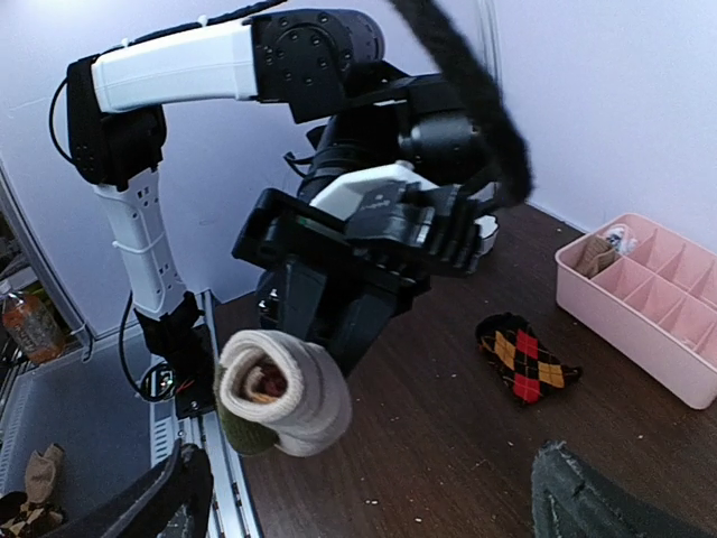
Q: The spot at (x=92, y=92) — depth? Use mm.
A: It's about 246 millimetres away.
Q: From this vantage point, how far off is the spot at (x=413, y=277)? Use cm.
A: It's roughly 19.6 centimetres from the lens.
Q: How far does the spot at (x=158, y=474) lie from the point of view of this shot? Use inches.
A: The camera is 2.8 inches from the spot at (x=158, y=474).
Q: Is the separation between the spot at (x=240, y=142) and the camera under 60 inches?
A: Yes.
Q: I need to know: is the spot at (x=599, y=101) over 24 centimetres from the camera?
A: Yes.
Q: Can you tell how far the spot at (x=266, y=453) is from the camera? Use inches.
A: Looks like 16.3 inches.
